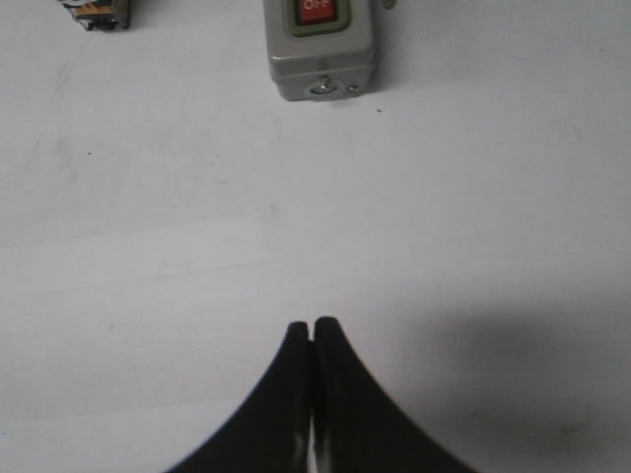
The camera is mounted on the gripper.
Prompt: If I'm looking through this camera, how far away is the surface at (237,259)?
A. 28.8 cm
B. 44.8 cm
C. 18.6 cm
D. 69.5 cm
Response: A.

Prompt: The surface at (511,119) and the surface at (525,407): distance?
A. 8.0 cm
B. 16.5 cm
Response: B.

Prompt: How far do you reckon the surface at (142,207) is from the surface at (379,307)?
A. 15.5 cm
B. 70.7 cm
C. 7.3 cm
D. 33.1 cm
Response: A.

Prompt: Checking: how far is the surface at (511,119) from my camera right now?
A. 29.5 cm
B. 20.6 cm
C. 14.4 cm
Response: A.

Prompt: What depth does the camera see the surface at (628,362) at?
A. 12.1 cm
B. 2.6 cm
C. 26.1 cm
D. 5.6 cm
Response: C.

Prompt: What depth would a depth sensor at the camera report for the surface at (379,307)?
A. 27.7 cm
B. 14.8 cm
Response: A.

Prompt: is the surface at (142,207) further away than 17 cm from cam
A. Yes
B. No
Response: A.

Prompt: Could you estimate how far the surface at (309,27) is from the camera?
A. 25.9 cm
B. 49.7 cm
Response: A.

